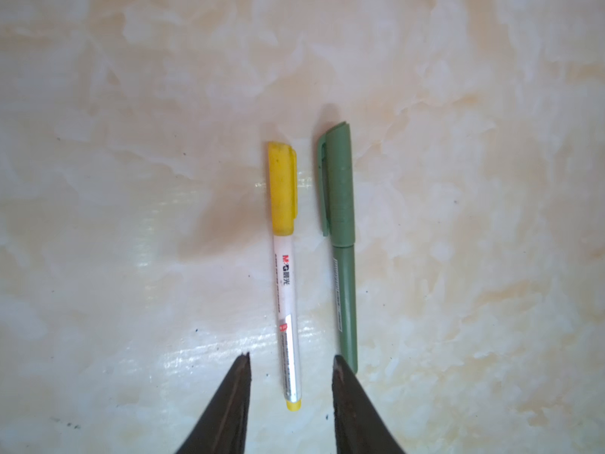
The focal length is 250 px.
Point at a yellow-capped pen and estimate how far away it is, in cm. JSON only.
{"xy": [282, 155], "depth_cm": 11.8}
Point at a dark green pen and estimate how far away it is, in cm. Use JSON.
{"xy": [335, 142], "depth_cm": 12.2}
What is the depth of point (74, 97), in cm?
10.4
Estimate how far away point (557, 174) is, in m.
0.177
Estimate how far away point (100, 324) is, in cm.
12.3
